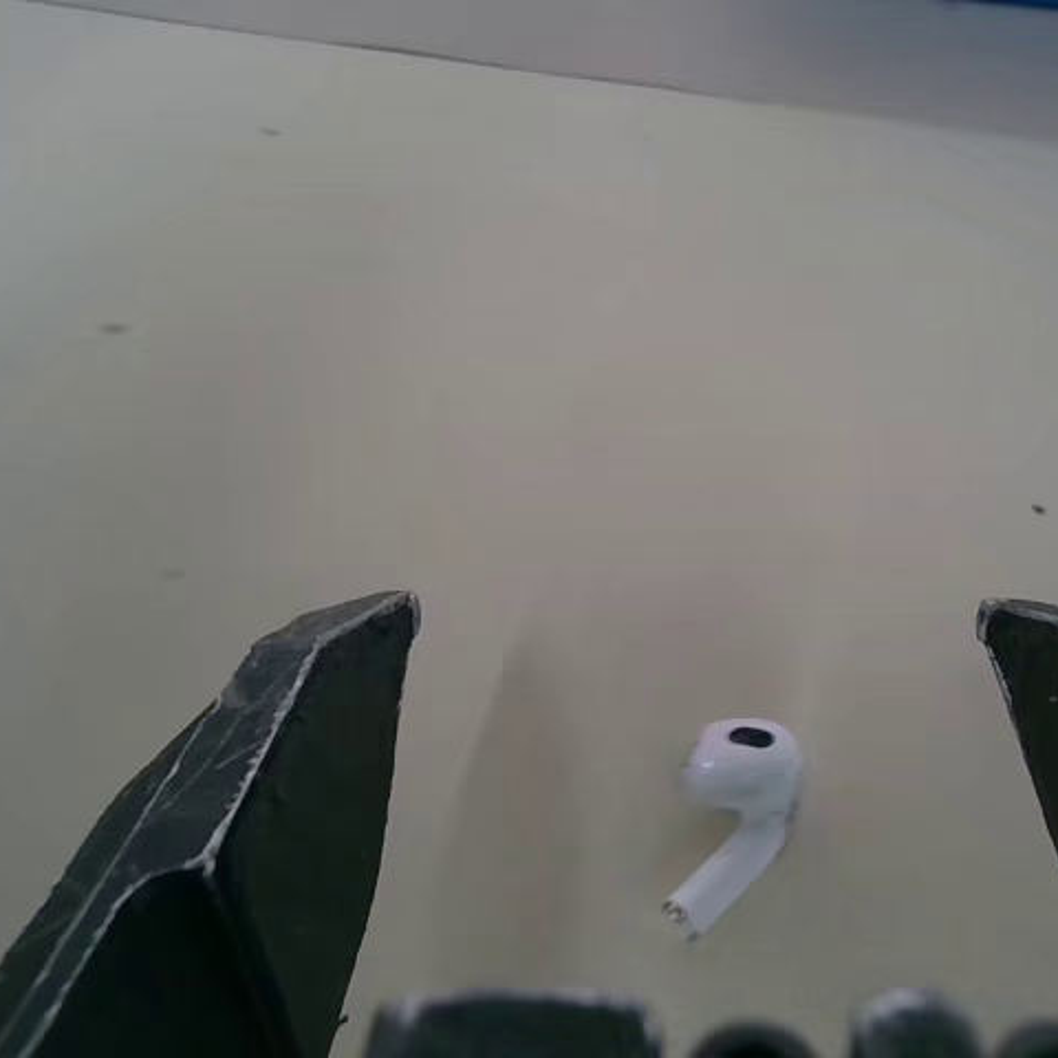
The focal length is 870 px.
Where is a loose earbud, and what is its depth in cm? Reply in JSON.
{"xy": [737, 799], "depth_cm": 11.7}
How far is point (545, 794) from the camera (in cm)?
11.7
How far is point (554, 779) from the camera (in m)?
0.119
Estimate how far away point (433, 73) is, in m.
0.227
